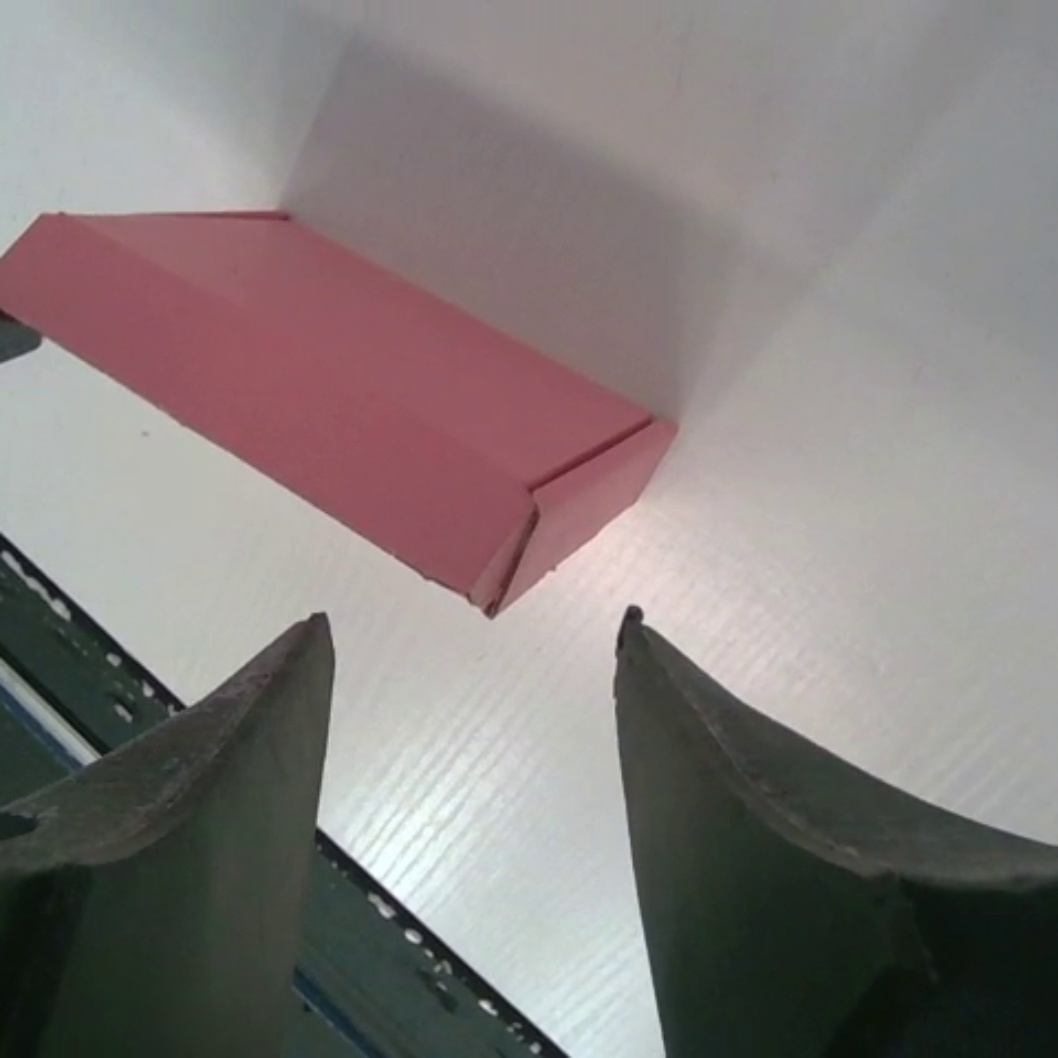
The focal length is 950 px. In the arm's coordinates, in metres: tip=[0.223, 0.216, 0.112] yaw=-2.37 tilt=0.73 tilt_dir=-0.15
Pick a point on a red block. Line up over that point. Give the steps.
Red block: pixel (457, 446)
Spot straight below the gripper: (578, 551)
Gap right in the picture ≈ -0.015 m
Gap up in the picture ≈ 0.023 m
Picture right, in the arm's axes = (cos(yaw), sin(yaw)) = (cos(-2.37), sin(-2.37)) = (-0.717, -0.697)
Picture up, in the arm's axes = (-sin(yaw), cos(yaw)) = (0.697, -0.717)
Move = gap right × picture right + gap up × picture up = -0.015 × (-0.717, -0.697) + 0.023 × (0.697, -0.717) = (0.027, -0.006) m
Target = tip + move = (0.223, 0.216) + (0.027, -0.006) = (0.250, 0.210) m
Length of the move = √(0.027² + (-0.006)²) = 0.028 m
Already lined up (within 0.02 m)? 0.028 ≥ 0.02, so no
